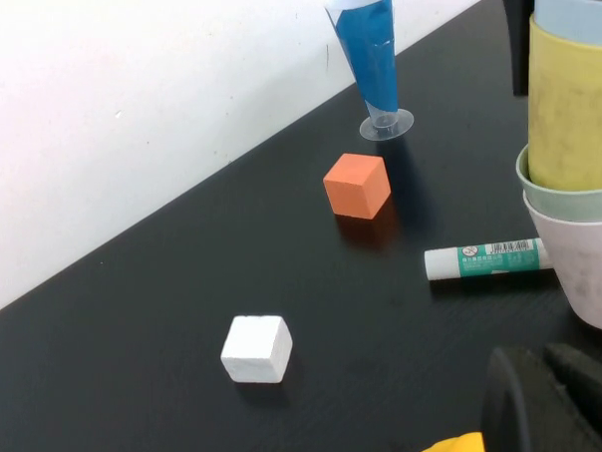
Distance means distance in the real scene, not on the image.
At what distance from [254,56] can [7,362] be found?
14.15 inches

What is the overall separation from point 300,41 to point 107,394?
1.313ft

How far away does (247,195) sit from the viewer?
0.584m

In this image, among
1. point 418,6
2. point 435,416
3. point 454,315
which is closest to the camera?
point 435,416

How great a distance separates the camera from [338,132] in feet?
2.067

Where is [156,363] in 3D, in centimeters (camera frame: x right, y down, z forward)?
(-10.4, 10.0, 43.9)

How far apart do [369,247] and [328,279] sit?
0.139 feet

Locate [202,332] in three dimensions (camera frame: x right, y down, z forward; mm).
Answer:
(-73, 79, 450)

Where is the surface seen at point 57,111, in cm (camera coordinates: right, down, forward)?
(-20.6, -9.7, 51.8)

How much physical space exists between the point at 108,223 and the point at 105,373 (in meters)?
0.183

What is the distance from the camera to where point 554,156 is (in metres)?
0.277

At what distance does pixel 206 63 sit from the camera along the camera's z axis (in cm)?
58.4

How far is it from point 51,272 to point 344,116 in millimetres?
334

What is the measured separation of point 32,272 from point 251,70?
0.286m

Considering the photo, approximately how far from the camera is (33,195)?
0.533 meters

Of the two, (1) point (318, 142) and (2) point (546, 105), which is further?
(1) point (318, 142)

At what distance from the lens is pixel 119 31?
0.524 meters

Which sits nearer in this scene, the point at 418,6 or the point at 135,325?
the point at 135,325

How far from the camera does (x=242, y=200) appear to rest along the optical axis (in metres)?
0.580

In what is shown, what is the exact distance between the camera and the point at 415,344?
15.01 inches

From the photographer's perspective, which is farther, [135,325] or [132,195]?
[132,195]

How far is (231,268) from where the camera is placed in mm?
501

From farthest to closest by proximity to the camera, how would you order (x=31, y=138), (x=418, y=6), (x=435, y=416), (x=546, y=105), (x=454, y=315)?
1. (x=418, y=6)
2. (x=31, y=138)
3. (x=454, y=315)
4. (x=435, y=416)
5. (x=546, y=105)
